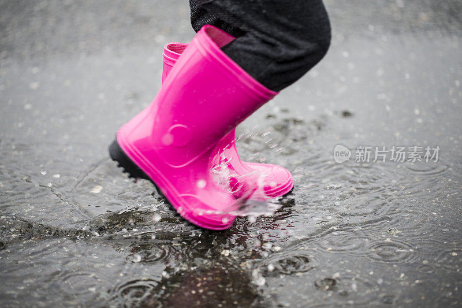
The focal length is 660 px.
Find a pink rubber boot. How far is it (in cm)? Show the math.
Location: (191, 129)
Edges: (172, 205), (219, 30)
Size in pixels = sqrt((219 - 172)^2 + (205 - 30)^2) = 181 px
Actual size: about 23.2 cm
Depth = focal length * actual size / size in pixels = 660 * 23.2 / 181 = 84.6 cm
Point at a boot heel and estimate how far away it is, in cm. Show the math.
Location: (126, 162)
Edges: (110, 145), (151, 181)
Size in pixels = sqrt((151 - 110)^2 + (181 - 145)^2) = 55 px
Actual size: about 7.2 cm
Depth = focal length * actual size / size in pixels = 660 * 7.2 / 55 = 86.4 cm
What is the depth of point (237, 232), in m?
0.90
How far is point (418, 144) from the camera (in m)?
1.15
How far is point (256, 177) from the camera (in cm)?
95.1
